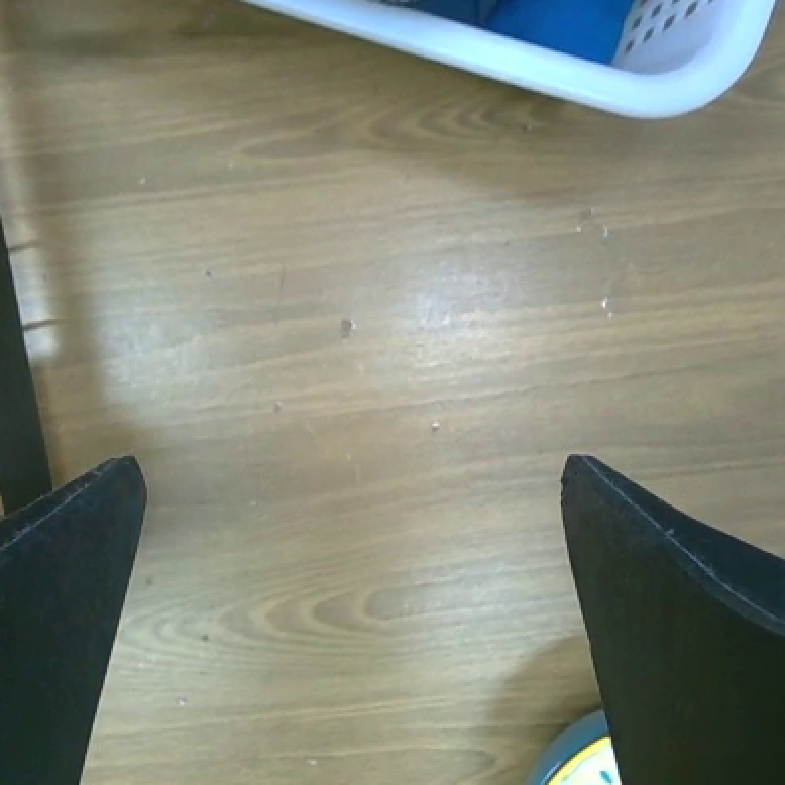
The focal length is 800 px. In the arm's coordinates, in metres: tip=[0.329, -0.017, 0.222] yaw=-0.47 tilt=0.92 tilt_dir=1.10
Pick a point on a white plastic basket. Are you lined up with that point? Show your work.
White plastic basket: at (691, 39)
Spot straight below the gripper: (368, 436)
Gap right in the image ≈ 0.113 m
Gap up in the image ≈ 0.138 m
Image right, in the arm's axes = (cos(yaw), sin(yaw)) = (cos(-0.47), sin(-0.47)) = (0.892, -0.453)
Image up, in the arm's axes = (-sin(yaw), cos(yaw)) = (0.453, 0.892)
Move = gap right × image right + gap up × image up = 0.113 × (0.892, -0.453) + 0.138 × (0.453, 0.892) = (0.163, 0.072) m
New position = tip + move = (0.329, -0.017) + (0.163, 0.072) = (0.492, 0.055) m
Distance to move = √(0.163² + 0.072²) = 0.178 m
Lined up (within 0.02 m)? 0.178 ≥ 0.02, so no
